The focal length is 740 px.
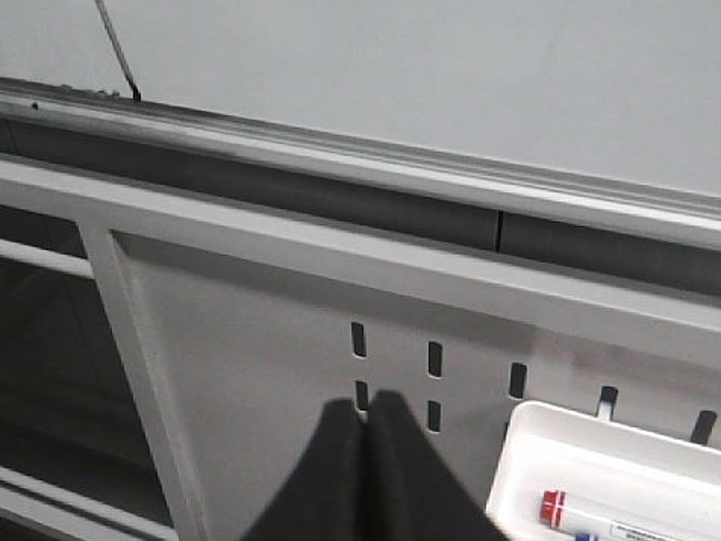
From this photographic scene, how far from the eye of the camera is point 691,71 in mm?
233

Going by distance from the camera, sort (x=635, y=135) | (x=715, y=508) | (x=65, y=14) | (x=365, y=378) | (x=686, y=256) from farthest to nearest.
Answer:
(x=365, y=378) > (x=715, y=508) > (x=65, y=14) > (x=686, y=256) > (x=635, y=135)

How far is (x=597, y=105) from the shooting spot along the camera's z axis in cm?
25.1

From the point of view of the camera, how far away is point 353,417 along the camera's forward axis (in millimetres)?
104

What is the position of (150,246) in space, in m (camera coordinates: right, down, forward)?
(-0.109, -0.013, 0.386)

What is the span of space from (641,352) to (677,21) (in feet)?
0.447

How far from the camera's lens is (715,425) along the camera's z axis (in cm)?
33.0

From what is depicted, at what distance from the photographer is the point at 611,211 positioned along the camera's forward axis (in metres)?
0.268

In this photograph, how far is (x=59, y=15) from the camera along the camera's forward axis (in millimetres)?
311

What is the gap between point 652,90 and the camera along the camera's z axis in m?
0.241

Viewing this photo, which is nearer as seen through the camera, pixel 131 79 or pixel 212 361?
pixel 131 79

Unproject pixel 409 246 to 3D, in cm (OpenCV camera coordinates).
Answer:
(2.1, -1.1, 32.2)

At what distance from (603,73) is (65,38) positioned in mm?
221

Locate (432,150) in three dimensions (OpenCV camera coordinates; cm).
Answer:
(2.8, -4.6, 28.6)

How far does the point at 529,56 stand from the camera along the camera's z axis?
249mm

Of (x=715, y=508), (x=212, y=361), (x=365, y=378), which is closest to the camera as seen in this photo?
(x=715, y=508)

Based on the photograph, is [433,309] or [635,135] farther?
[433,309]

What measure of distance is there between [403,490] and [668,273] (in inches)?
9.13

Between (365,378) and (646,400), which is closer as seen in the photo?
(646,400)

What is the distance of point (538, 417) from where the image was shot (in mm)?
355

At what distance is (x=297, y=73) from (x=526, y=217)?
4.14 inches

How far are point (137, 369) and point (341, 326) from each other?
0.489 feet

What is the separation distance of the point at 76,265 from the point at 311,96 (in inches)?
7.89
